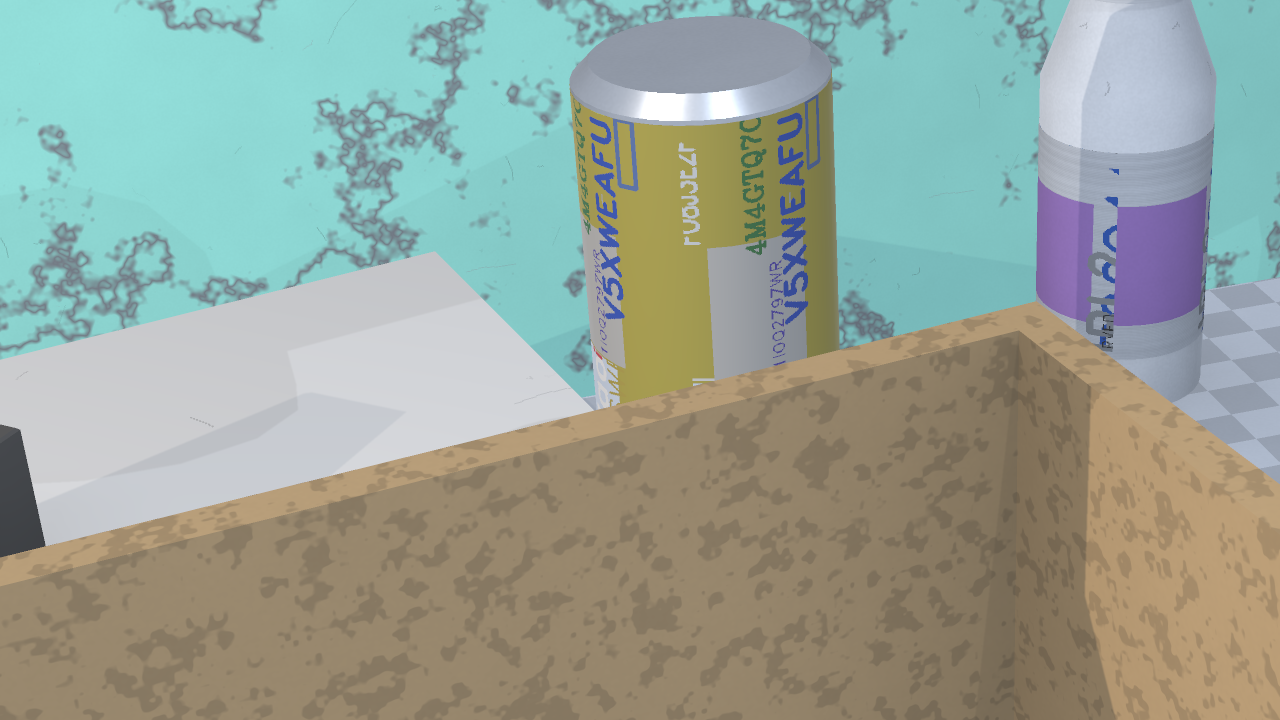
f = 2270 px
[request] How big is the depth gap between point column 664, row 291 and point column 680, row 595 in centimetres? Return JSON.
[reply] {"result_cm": 19.4}
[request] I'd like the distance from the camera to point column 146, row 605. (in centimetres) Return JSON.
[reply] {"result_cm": 23.6}
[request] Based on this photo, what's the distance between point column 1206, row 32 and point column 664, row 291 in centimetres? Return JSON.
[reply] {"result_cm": 44.5}
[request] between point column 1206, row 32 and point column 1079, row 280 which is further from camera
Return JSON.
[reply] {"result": "point column 1206, row 32"}
